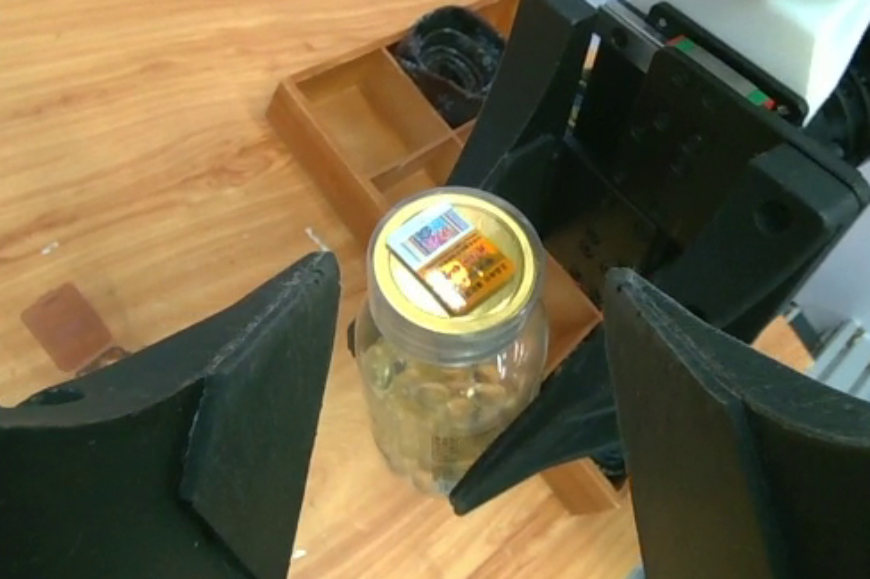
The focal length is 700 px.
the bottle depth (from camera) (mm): 145
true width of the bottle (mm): 49
